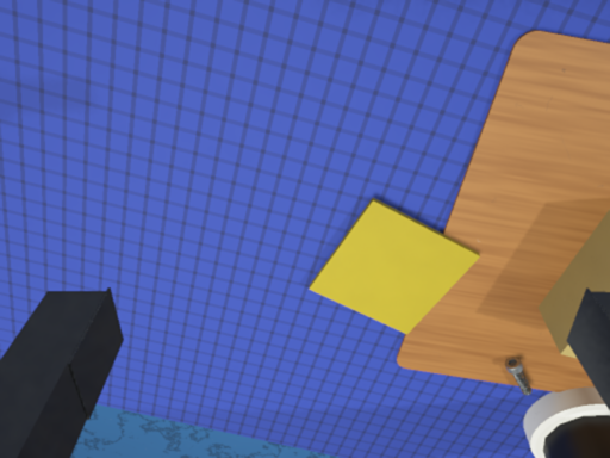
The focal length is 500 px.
[request] What's the camera depth reading for the tile at (x=392, y=267)? Round it.
[reply] 35 centimeters
[request] If I'm looking through this camera, how far away is the spot at pixel (x=539, y=265)? Round it.
[reply] 35 centimeters
[request] Has the bolt at (x=518, y=375) got more than 20 centimeters of space between it and the camera?
[reply] yes
[request] Work out whether the spot at pixel (x=465, y=319) or the spot at pixel (x=116, y=367) is the more distant one.
[reply] the spot at pixel (x=116, y=367)
[request] Between the bolt at (x=518, y=375) and the tile at (x=392, y=267), what's the distance? Round it.
[reply] 14 centimeters
[request] Need depth of the spot at pixel (x=523, y=190) from the camera. Round it.
[reply] 32 centimeters
[request] Give me the range from the camera to the spot at pixel (x=310, y=203). Round it.
[reply] 33 centimeters
[request] I'm wondering how far the spot at pixel (x=584, y=10) is from the spot at pixel (x=310, y=203). Round it.
[reply] 19 centimeters
